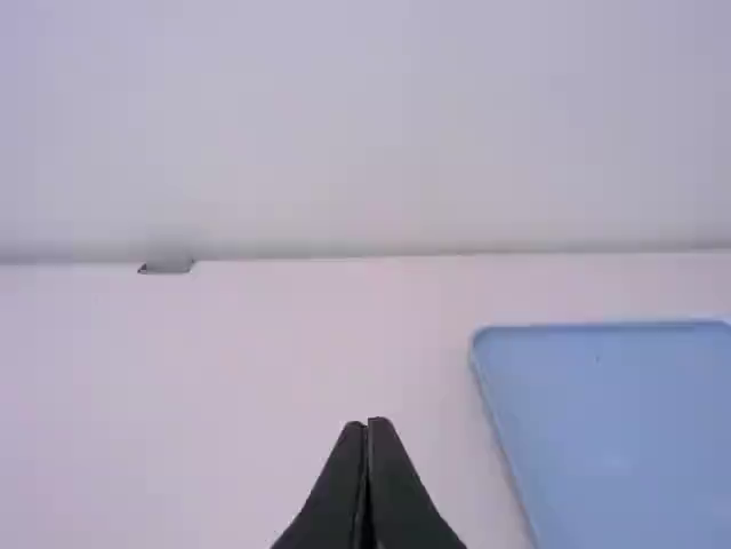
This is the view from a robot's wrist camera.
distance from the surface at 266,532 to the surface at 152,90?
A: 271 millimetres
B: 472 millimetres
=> B
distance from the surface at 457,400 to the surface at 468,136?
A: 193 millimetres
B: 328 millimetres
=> B
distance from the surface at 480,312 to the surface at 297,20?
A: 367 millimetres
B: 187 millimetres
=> A
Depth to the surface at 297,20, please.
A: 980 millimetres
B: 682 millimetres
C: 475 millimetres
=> C
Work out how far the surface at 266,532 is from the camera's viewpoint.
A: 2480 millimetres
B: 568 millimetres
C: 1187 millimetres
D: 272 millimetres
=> D
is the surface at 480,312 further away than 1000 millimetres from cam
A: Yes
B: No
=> B
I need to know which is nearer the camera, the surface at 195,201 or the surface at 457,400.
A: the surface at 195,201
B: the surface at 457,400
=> B
